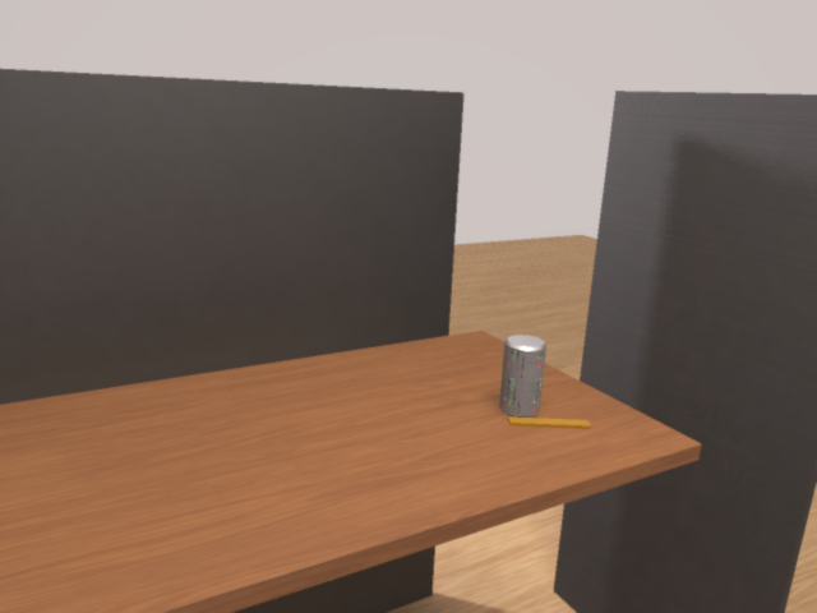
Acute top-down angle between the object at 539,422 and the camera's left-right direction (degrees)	0
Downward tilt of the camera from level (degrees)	17
